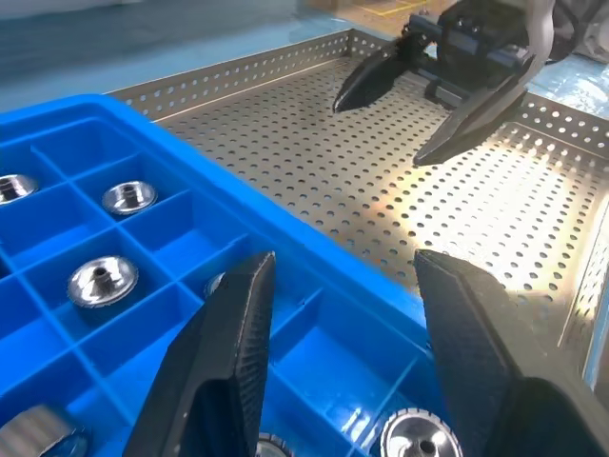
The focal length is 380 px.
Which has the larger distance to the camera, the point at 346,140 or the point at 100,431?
The point at 346,140.
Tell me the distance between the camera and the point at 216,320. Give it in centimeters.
7.1 centimetres.
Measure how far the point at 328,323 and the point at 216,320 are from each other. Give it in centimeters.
13.9 centimetres.
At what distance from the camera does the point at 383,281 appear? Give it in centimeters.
18.0 centimetres.
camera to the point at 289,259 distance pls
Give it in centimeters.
20.2 centimetres.
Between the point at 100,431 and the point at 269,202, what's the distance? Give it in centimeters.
13.7 centimetres.
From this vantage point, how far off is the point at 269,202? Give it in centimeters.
21.2 centimetres.
